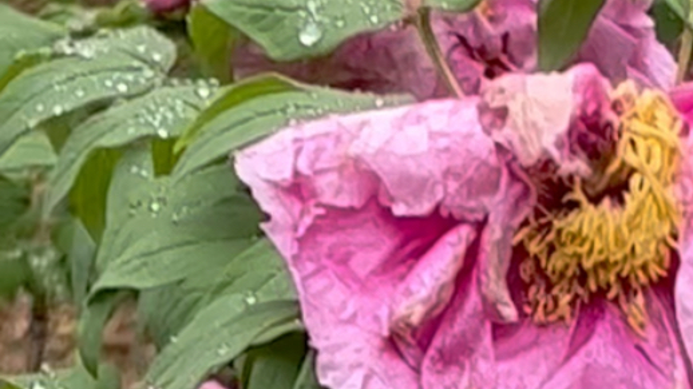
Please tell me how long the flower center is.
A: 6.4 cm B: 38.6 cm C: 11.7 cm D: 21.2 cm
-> A
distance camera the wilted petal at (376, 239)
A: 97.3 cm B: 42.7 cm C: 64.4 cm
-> C
